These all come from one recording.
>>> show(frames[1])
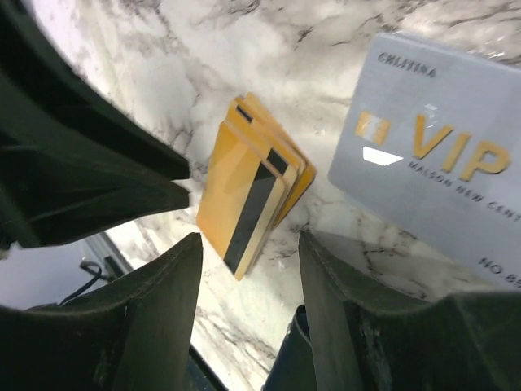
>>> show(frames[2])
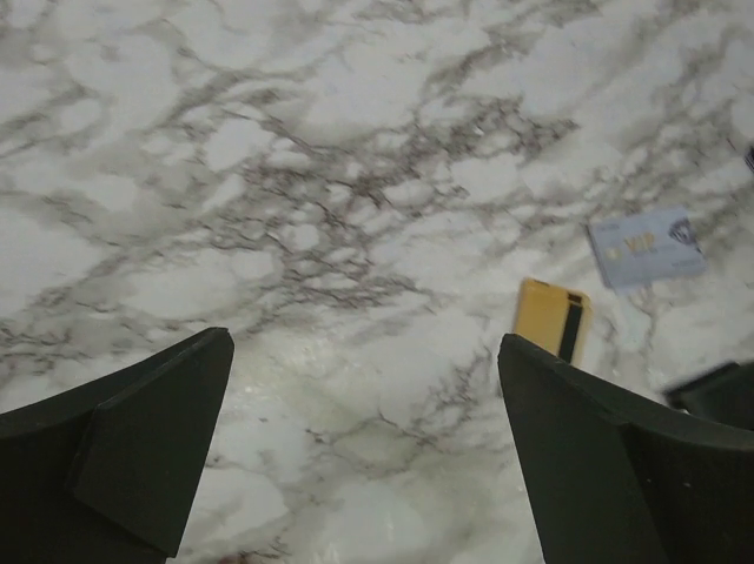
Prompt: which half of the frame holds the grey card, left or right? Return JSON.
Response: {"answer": "right"}

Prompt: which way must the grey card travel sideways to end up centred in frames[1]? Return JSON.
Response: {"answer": "left"}

